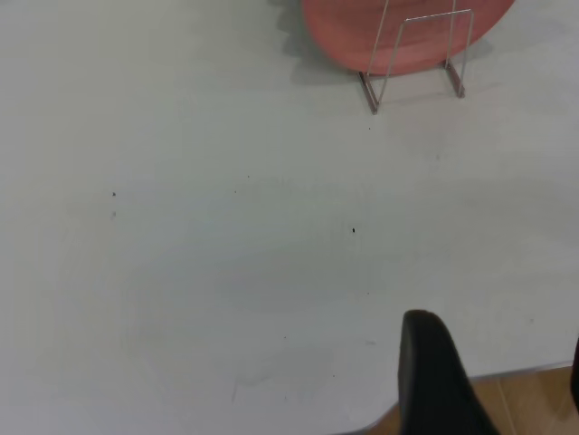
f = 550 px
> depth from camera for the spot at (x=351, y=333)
Roughly 439 mm from the viewpoint.
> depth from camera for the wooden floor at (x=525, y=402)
Roughly 415 mm from the viewpoint.
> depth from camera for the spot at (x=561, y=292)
Roughly 448 mm from the viewpoint.
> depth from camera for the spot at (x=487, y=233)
Roughly 472 mm from the viewpoint.
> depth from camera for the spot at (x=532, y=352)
Roughly 429 mm from the viewpoint.
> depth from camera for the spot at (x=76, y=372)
Roughly 433 mm from the viewpoint.
